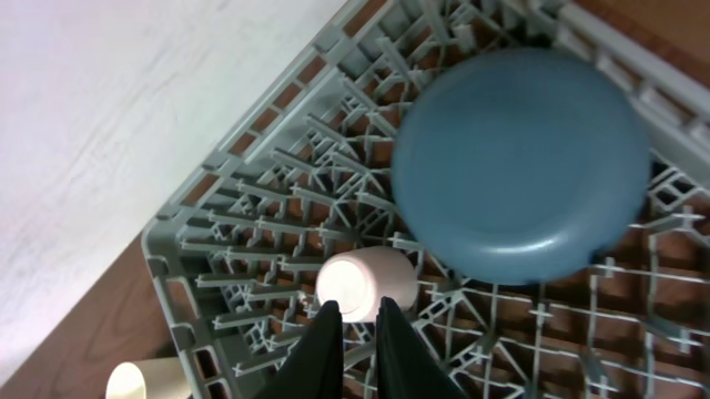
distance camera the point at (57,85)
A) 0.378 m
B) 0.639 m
A)

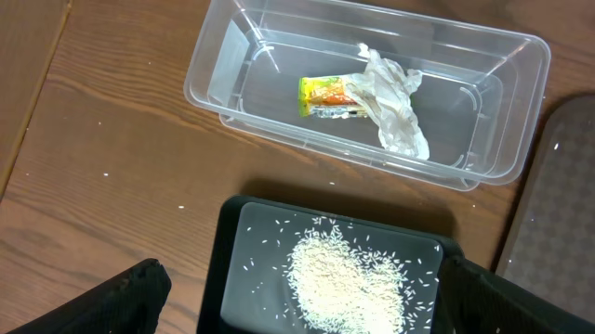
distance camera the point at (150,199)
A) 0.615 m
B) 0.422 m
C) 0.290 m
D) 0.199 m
B)

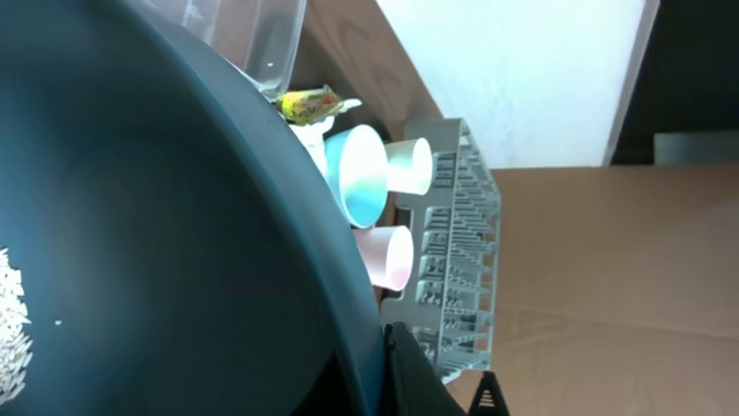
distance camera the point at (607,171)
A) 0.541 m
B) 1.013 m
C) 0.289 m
B)

